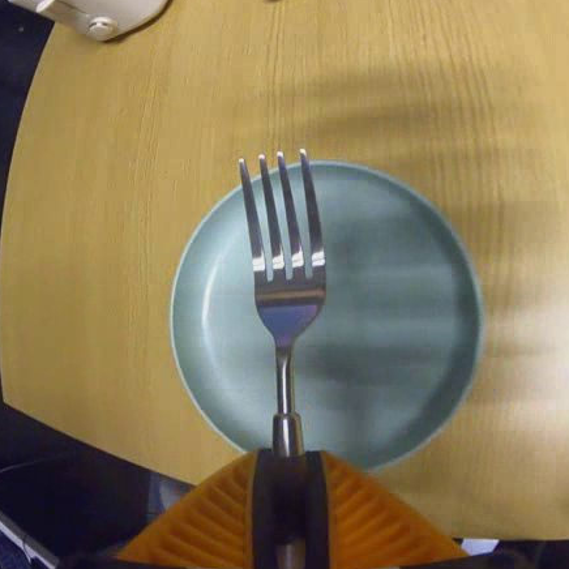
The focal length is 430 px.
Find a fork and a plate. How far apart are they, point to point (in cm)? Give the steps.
Fork: pixel (276, 265), depth ≈ 15.4 cm
Plate: pixel (392, 341), depth ≈ 25.0 cm
Difference across the image ≈ 7.9 cm
Depth difference = 25.0 - 15.4 = 9.6 cm
Straight-line distance = sqrt(difference across the image^2 + depth difference^2) = sqrt(7.9^2 + 9.6^2) = 12.4 cm
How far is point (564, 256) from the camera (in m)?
0.210
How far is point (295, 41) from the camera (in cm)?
30.0
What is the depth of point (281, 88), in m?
0.302
